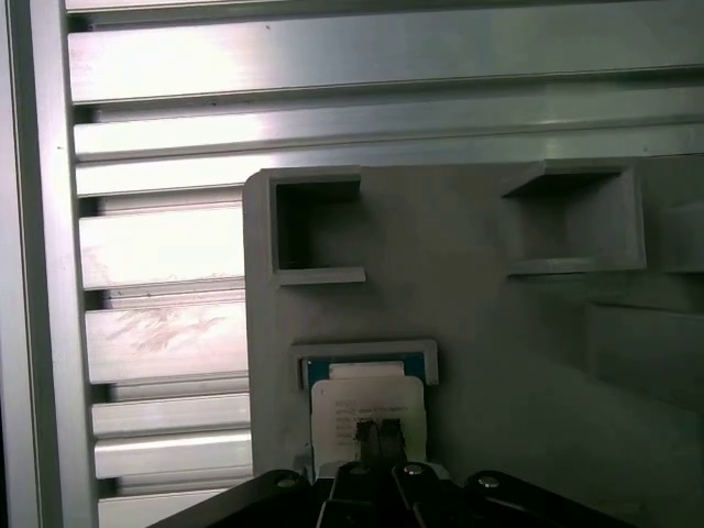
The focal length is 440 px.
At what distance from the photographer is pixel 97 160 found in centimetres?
18.8

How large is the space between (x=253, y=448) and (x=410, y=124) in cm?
15.3

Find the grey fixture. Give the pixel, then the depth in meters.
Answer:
(496, 362), 0.182 meters

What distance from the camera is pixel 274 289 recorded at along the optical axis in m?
0.181

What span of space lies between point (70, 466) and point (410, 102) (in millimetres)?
215

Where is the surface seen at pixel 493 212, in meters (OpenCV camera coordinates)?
(0.060, -0.024, 0.183)

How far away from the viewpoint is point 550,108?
0.191m

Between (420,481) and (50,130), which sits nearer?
(420,481)

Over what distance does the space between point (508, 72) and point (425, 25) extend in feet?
0.138

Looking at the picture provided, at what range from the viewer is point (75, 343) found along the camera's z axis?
0.606ft

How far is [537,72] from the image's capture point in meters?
0.191

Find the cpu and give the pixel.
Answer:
(363, 403)

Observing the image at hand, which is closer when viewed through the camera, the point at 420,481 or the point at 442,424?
the point at 420,481

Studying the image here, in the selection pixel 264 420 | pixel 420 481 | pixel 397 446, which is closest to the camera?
pixel 420 481

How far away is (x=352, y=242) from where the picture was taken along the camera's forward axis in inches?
7.18

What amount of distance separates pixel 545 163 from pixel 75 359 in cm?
20.1

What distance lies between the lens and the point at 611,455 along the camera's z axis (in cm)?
18.3

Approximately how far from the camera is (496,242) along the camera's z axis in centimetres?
18.2

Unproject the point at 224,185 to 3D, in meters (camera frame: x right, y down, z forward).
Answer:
(-0.054, -0.036, 0.188)
